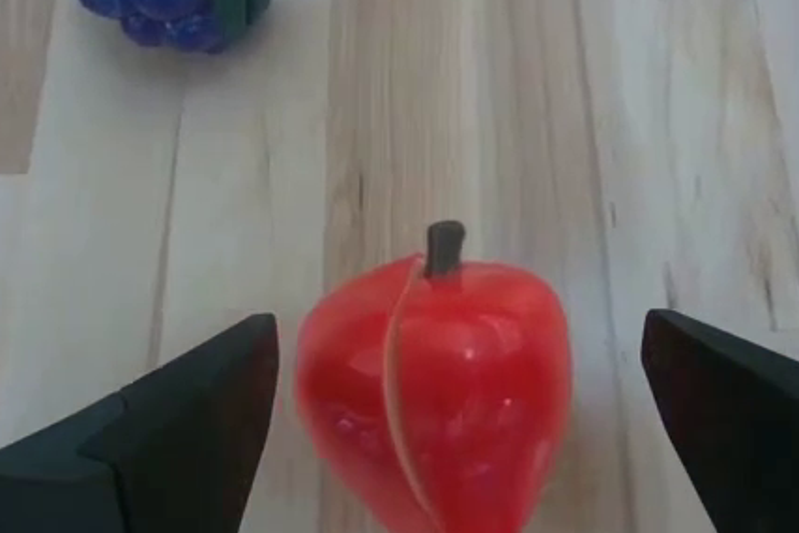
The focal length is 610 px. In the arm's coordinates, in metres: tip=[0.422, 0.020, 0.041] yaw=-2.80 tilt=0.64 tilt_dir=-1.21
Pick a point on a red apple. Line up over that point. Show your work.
Red apple: at (435, 369)
Going straight down, the gripper lands at: (462, 334)
Offset right in the image ~ -0.005 m
Offset up in the image ~ -0.006 m
Image right, in the arm's axes = (cos(yaw), sin(yaw)) = (cos(-2.80), sin(-2.80)) = (-0.942, -0.335)
Image up, in the arm's axes = (-sin(yaw), cos(yaw)) = (0.335, -0.942)
Move = offset right * image right + offset up * image up = -0.005 * (-0.942, -0.335) + (-0.006) * (0.335, -0.942) = (0.003, 0.007) m
Goal = tip + move = (0.422, 0.020) + (0.003, 0.007) = (0.425, 0.027) m
Distance to move = sqrt(0.003**2 + 0.007**2) = 0.008 m
Lined up before moving (within 0.02 m)? 0.008 < 0.02, so yes
